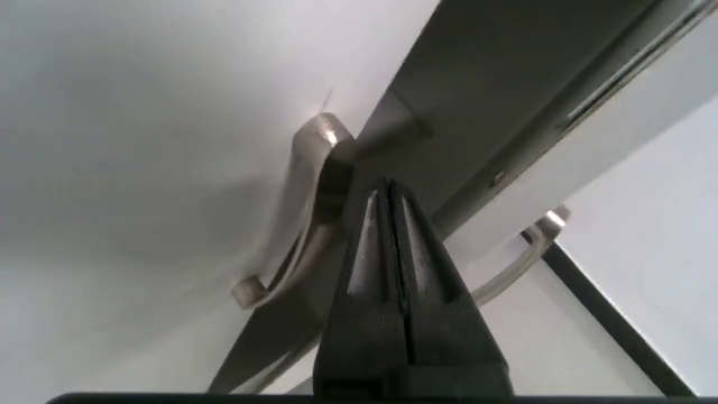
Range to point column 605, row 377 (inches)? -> 44.6 inches
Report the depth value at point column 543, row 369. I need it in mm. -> 1040 millimetres
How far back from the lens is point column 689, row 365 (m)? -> 1.127 metres
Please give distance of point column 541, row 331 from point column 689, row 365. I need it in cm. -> 48.5 centimetres
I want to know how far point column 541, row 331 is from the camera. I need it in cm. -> 111.6 centimetres
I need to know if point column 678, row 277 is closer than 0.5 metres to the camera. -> no
